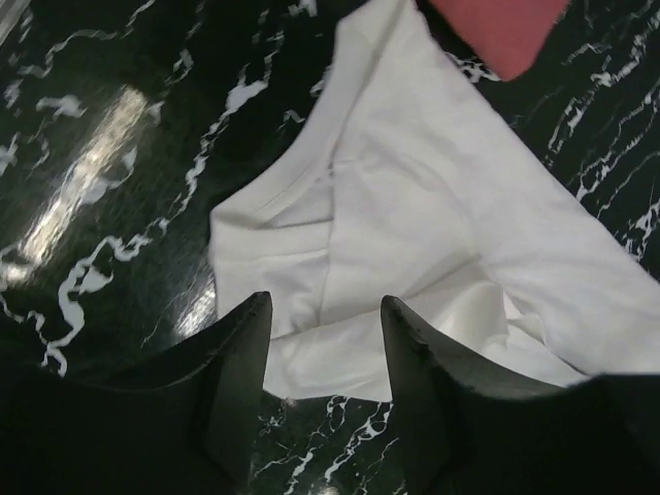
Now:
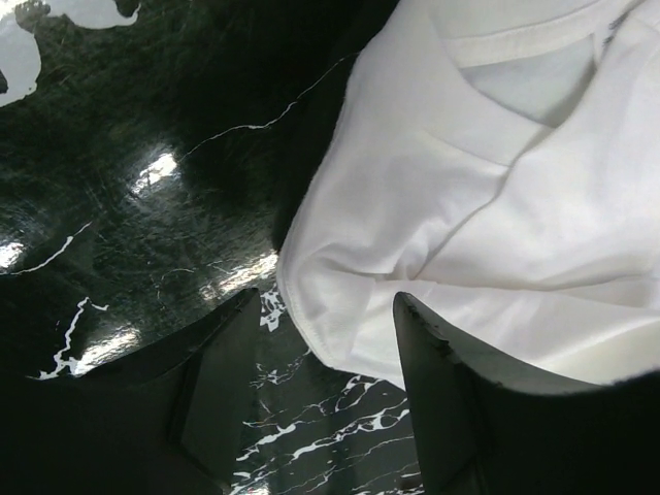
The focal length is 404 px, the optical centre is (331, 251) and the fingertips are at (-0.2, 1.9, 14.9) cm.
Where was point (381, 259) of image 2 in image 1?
[279, 327]
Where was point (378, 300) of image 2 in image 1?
[289, 350]
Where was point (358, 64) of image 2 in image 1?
[208, 249]
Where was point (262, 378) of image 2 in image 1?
[267, 426]
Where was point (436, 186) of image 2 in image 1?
[289, 276]
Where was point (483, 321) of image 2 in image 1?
[362, 336]
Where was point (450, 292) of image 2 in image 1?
[332, 328]
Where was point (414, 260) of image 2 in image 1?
[305, 318]
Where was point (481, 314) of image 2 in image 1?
[359, 332]
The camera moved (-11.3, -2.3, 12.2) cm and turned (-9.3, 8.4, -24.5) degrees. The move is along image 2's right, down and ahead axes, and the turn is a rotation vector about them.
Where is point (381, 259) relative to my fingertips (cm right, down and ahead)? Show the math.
In image 1: (279, 327)
Lens distortion: small
Without the rotation = (279, 327) rotated by (9.3, -8.4, 24.5) degrees = (206, 222)
Parallax in x = 206 - 381 = -175 px
Pixels from centre = 206 - 331 = -125 px
Depth = (focal length · move right - pixels from centre · move ahead) / parallax = (404 · (-11.3) - (-125) · 12.2) / (-175) = (-4565.2 - (-1525)) / (-175) = -3040.2 / (-175) = 17.4 cm
Right of the camera = (x - centre x) · depth / focal length = (381 - 331) · 17.4 / 404 = 2.2 cm
Down from the camera = (y - centre y) · depth / focal length = (259 - 251) · 17.4 / 404 = 0.3 cm
Offset = (right, down, depth) - fingertips = (2.2, 0.3, 17.4) - (-0.2, 1.9, 14.9) = (2.4, -1.6, 2.5) cm
Between the fingers? no
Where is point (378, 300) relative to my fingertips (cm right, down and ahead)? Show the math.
In image 1: (289, 350)
Lens distortion: small
Without the rotation = (289, 350) rotated by (9.3, -8.4, 24.5) degrees = (207, 248)
Parallax in x = 207 - 378 = -171 px
Pixels from centre = 207 - 331 = -124 px
Depth = (focal length · move right - pixels from centre · move ahead) / parallax = (404 · (-11.3) - (-124) · 12.2) / (-171) = (-4565.2 - (-1512.8)) / (-171) = -3052.4 / (-171) = 17.9 cm
Right of the camera = (x - centre x) · depth / focal length = (378 - 331) · 17.9 / 404 = 2.1 cm
Down from the camera = (y - centre y) · depth / focal length = (300 - 251) · 17.9 / 404 = 2.2 cm
Offset = (right, down, depth) - fingertips = (2.1, 2.2, 17.9) - (-0.2, 1.9, 14.9) = (2.3, 0.3, 3.0) cm
Between the fingers? no
